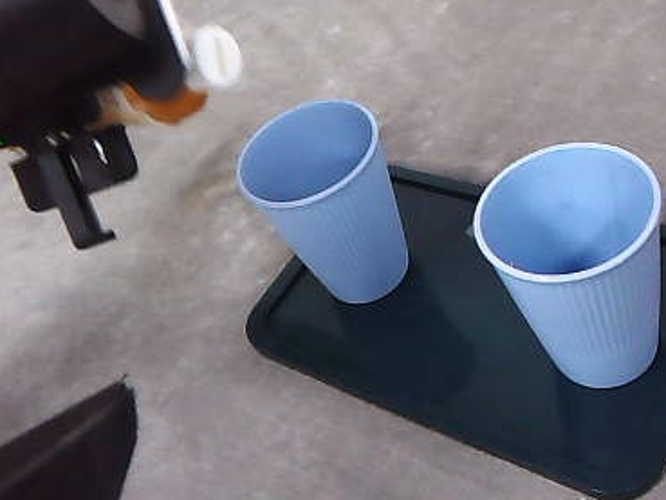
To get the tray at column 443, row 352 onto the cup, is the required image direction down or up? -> Up
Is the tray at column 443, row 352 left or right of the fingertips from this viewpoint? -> Right
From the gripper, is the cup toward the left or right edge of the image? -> Right
